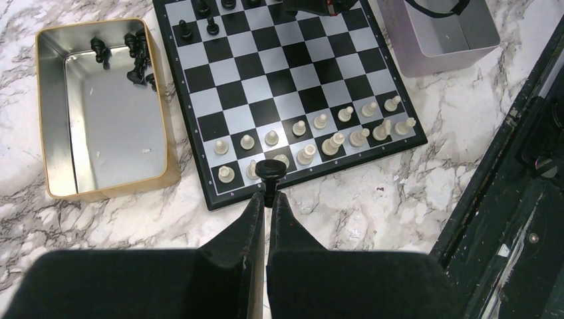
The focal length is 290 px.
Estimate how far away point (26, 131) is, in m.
0.33
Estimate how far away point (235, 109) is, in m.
0.35
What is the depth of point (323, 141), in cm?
34.8
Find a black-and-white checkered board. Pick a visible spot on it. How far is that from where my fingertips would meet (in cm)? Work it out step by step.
Where the fingertips would meet: pixel (270, 199), depth ≈ 14.9 cm
Black-and-white checkered board: pixel (286, 68), depth ≈ 36.4 cm
Ahead = object depth − fingertip depth = 36.4 − 14.9 = 21.5 cm
Right of the fingertips ≈ 1.0 cm
Down from the fingertips ≈ -13.9 cm
Total distance = √(ahead² + right² + down²) = √(21.5² + 1.0² + (-13.9)²) = 25.6 cm
